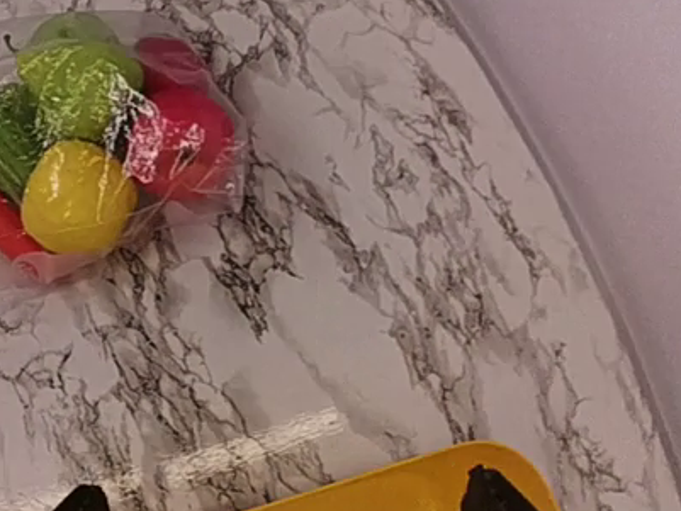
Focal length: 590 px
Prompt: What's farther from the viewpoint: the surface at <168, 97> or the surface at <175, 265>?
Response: the surface at <175, 265>

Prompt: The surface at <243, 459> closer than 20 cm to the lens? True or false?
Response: false

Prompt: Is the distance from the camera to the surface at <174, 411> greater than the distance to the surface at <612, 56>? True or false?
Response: false

